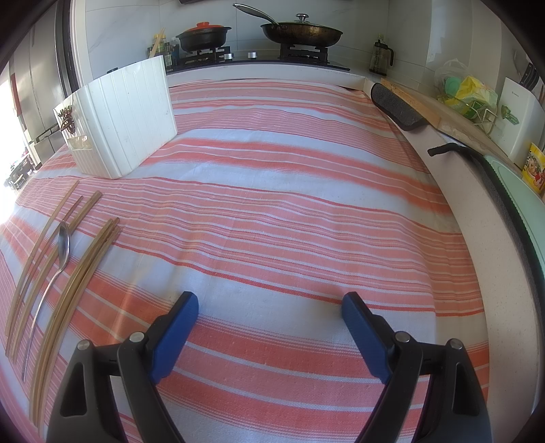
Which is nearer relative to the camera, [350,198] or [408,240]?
[408,240]

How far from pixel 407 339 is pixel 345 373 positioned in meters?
0.042

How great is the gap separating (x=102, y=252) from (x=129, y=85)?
17.5 centimetres

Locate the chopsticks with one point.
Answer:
(74, 273)

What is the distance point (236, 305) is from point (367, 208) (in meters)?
0.124

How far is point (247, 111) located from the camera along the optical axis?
284 mm

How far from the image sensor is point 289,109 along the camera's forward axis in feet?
0.957

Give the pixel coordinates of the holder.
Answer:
(125, 119)

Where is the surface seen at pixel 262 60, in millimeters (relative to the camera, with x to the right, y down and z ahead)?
(-22, -579, 510)

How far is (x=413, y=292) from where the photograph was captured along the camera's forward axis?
0.365 feet

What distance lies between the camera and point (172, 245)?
136 millimetres

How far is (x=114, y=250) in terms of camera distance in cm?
13.4

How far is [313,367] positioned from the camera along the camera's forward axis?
0.297 ft

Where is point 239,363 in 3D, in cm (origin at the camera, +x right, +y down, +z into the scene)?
(-1.5, 6.5, 9.2)

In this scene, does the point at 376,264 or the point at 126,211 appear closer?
the point at 376,264

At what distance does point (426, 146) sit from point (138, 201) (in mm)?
325

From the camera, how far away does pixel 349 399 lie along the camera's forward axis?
0.252ft

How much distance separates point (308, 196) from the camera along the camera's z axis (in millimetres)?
165

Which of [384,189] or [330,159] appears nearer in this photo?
[384,189]
